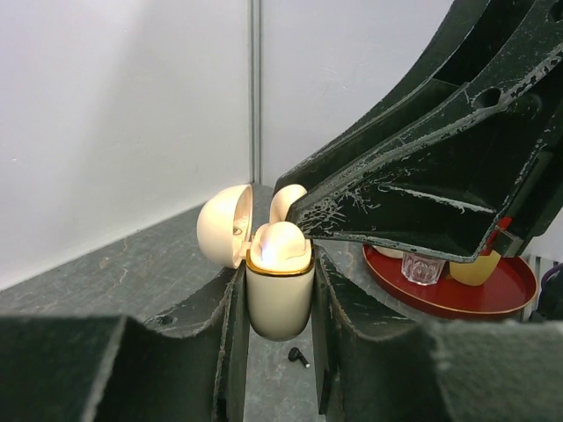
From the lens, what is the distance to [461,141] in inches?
5.03

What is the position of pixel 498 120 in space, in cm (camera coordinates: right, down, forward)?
(7.7, -3.4, 12.4)

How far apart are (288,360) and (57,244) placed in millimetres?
494

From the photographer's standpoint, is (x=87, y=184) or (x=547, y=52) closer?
(x=547, y=52)

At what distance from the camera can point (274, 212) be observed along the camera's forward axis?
136mm

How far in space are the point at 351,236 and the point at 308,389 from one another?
0.349 m

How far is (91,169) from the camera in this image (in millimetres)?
659

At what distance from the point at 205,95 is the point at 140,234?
0.365 metres

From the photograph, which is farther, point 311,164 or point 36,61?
point 36,61

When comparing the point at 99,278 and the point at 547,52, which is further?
the point at 99,278

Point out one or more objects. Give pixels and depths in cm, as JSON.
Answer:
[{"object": "cream case", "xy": [280, 311], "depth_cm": 10.5}, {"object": "red tray", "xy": [506, 298], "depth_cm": 57.6}]

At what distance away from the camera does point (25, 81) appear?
536 mm

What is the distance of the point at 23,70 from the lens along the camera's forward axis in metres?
0.531

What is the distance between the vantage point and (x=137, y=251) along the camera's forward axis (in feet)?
2.222

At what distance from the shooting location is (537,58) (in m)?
0.107

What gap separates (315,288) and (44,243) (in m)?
0.684

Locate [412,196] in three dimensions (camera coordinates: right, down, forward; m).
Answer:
(0.048, -0.006, 0.133)

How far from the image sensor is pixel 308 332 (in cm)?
50.1
